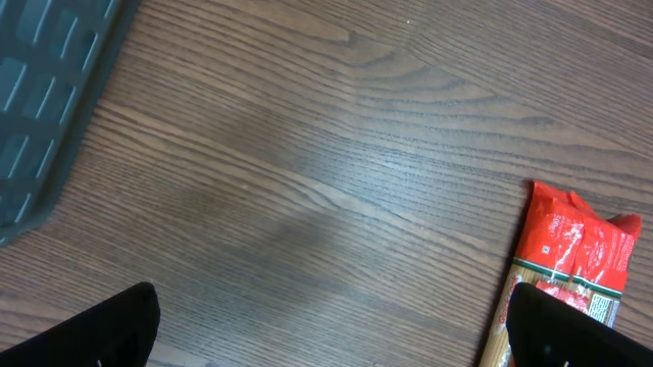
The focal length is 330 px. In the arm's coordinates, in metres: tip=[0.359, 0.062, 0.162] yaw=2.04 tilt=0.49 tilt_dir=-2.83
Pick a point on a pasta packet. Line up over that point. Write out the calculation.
Pasta packet: at (571, 250)
Spot straight below the gripper: (308, 232)
Error right in the image: about 0.199 m
Error up in the image: about -0.011 m
Image right, in the arm's axes = (cos(yaw), sin(yaw)) = (cos(2.04), sin(2.04)) = (-0.452, 0.892)
Image up, in the arm's axes = (-sin(yaw), cos(yaw)) = (-0.892, -0.452)
Move = error right * image right + error up * image up = 0.199 * (-0.452, 0.892) + (-0.011) * (-0.892, -0.452) = (-0.080, 0.182) m
Target = tip + move = (0.359, 0.062) + (-0.080, 0.182) = (0.279, 0.244) m
Length of the move = sqrt((-0.080)^2 + 0.182^2) = 0.199 m
Lined up already (within 0.02 m)? 0.199 >= 0.02, so no
